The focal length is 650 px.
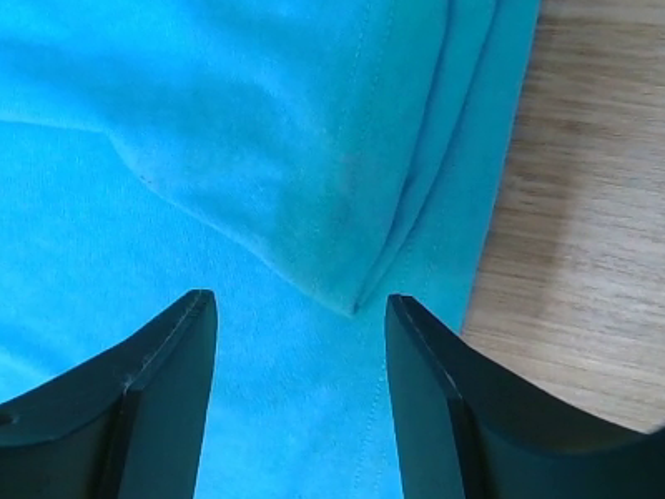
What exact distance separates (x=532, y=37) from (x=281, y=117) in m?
0.06

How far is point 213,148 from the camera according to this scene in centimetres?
17.0

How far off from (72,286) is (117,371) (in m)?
0.13

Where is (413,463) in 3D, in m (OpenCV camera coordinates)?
(0.014, 0.036, 0.112)

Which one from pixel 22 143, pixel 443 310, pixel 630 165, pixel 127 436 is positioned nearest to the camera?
pixel 127 436

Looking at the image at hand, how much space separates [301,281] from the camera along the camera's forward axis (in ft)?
0.57

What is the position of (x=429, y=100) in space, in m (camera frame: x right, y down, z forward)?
(0.022, -0.034, 0.149)

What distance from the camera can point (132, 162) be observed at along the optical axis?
175mm

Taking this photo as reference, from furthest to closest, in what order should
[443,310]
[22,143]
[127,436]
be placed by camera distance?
[22,143], [443,310], [127,436]

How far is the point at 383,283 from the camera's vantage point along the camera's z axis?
0.17m

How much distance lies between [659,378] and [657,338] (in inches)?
0.44

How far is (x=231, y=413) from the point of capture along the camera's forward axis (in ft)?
0.69

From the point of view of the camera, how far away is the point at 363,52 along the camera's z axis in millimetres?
149

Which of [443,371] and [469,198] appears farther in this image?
[469,198]

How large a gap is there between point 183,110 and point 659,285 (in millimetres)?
126

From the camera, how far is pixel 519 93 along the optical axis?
0.15 meters

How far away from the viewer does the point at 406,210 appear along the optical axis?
161 mm

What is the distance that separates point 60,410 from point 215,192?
0.10 metres

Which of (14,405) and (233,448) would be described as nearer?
(14,405)

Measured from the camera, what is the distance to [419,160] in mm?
155

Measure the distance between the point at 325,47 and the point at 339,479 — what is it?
133 mm

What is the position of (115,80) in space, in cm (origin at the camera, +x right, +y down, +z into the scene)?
(-5.9, -4.6, 17.3)
